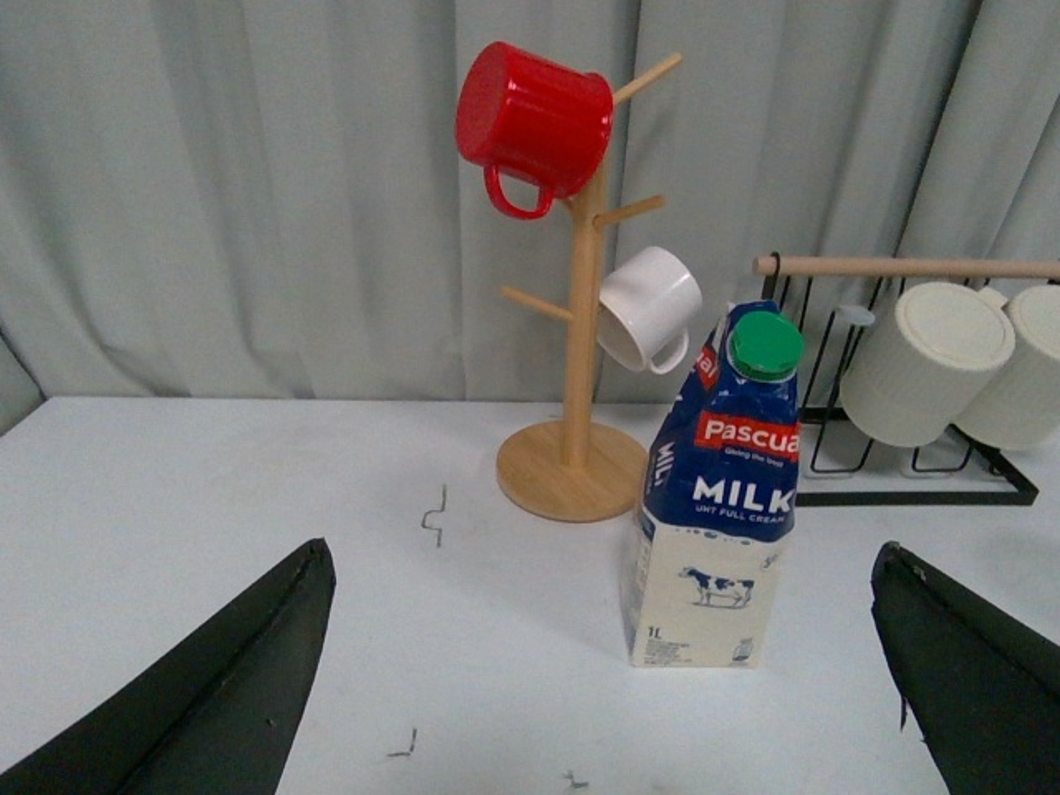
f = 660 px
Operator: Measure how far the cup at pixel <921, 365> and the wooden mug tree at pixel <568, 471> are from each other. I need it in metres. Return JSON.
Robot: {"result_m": 0.257}
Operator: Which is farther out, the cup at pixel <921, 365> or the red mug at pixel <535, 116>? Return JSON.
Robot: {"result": "cup"}
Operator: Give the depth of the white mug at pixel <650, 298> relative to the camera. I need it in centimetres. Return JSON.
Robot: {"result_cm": 46.9}
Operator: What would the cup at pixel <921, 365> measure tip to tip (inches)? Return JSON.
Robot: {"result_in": 5.0}
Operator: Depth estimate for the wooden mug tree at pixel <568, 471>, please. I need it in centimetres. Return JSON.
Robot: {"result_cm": 52.6}
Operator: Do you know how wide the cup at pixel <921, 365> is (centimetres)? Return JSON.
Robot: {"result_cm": 7.5}
